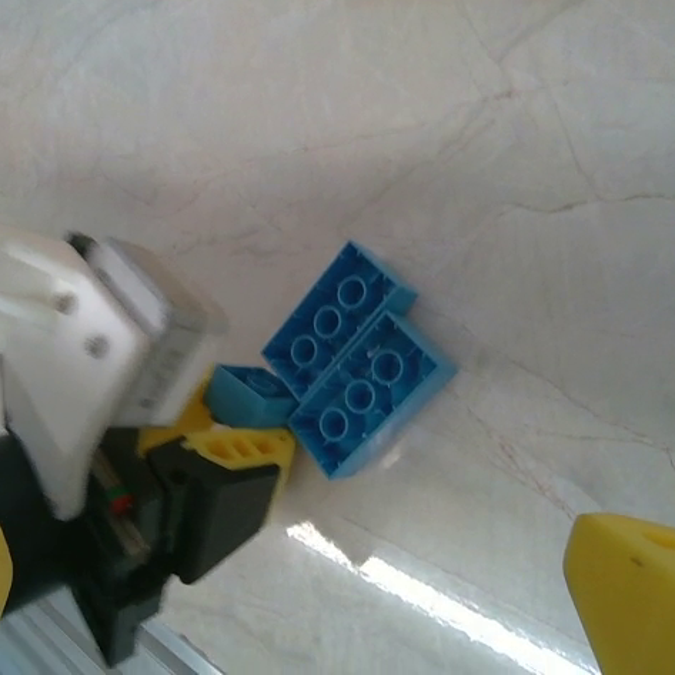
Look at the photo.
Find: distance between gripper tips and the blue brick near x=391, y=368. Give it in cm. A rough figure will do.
13 centimetres in a straight line.
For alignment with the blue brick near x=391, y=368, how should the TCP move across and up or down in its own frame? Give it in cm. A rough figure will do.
Go 4 centimetres right and 4 centimetres down.
